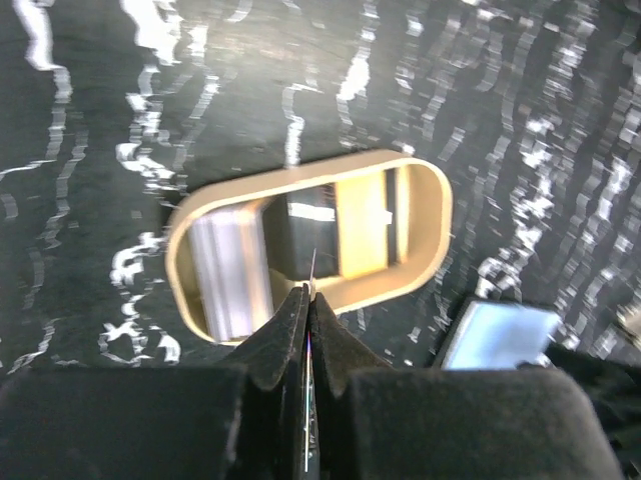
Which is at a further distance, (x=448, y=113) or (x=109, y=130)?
(x=448, y=113)

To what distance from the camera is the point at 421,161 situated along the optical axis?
0.25 meters

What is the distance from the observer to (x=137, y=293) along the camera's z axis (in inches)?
10.47

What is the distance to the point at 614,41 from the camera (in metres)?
0.32

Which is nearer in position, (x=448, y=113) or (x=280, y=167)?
(x=280, y=167)

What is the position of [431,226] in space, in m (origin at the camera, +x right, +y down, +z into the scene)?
(0.088, -0.012, 0.293)

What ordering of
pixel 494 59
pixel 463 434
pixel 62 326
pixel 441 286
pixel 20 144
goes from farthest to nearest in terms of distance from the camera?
pixel 441 286 > pixel 494 59 > pixel 62 326 > pixel 20 144 > pixel 463 434

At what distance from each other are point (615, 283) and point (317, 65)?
464mm

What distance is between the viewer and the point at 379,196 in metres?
0.29

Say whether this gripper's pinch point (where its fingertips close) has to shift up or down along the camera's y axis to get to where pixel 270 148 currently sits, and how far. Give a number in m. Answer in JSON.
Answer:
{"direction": "up", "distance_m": 0.081}

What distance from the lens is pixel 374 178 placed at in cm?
27.6

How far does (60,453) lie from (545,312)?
496mm

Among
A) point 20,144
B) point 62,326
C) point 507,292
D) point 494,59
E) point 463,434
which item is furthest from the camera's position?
point 507,292

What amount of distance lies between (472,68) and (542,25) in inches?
2.61

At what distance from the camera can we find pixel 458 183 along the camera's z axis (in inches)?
12.78

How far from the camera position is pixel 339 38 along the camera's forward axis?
0.24 meters

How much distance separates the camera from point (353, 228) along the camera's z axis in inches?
11.50

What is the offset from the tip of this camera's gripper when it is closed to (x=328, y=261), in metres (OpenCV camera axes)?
(0.013, -0.005, 0.144)

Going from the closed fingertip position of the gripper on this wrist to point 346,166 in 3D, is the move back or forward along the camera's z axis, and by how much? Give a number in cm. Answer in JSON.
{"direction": "forward", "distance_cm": 9.6}

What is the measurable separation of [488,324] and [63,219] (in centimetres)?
38.2

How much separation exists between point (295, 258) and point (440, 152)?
0.14 meters

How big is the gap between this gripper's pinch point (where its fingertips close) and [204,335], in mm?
117

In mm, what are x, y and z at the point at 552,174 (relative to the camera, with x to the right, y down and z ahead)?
(221, -63, 360)

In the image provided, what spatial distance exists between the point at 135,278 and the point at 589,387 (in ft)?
1.39

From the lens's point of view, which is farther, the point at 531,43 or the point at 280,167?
the point at 531,43

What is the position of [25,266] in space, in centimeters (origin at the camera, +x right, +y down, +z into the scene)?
(-17.3, 1.4, 23.3)

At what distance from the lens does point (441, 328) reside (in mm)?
393
